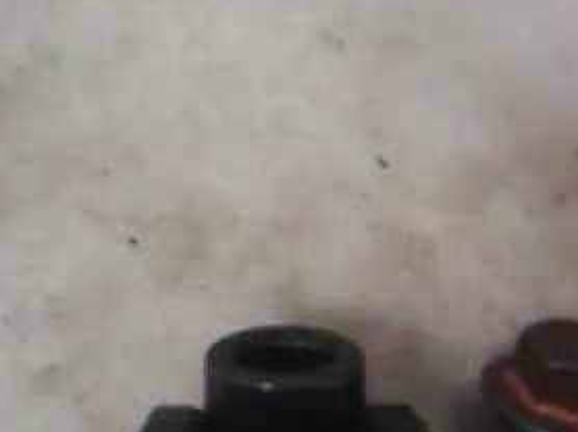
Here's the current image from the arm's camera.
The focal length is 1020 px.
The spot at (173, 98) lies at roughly 124 millimetres from the camera.
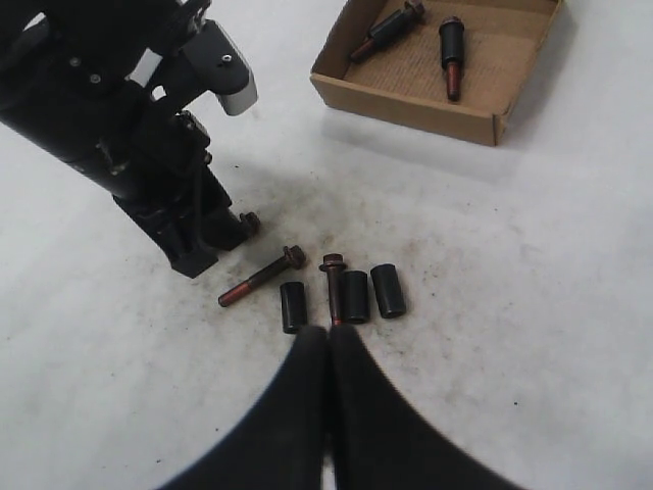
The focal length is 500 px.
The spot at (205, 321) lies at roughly 386 millimetres from the camera.
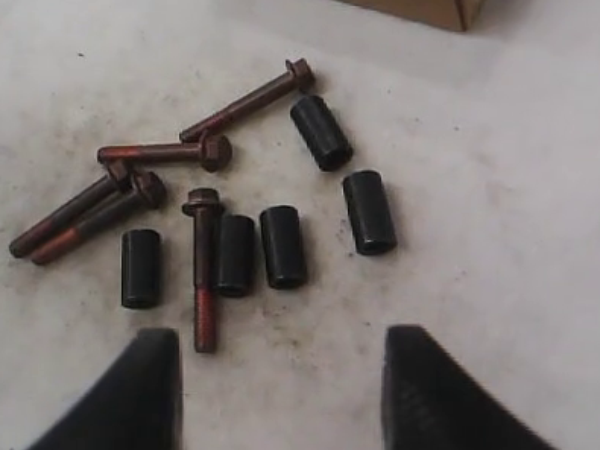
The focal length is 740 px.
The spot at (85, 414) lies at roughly 89 millimetres from the camera.
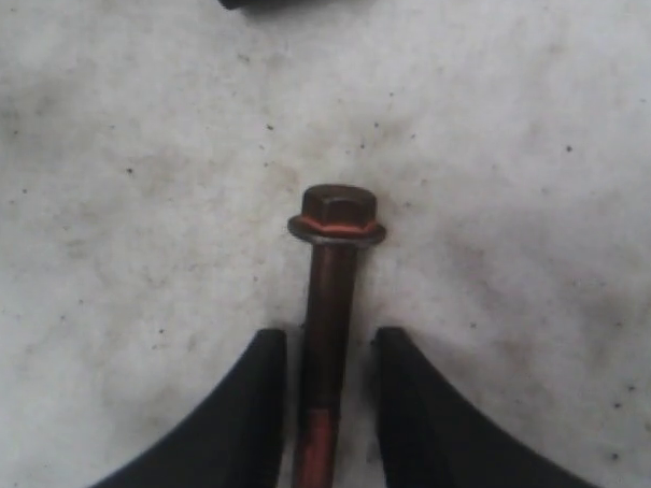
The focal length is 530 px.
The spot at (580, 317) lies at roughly 114 millimetres from the camera.
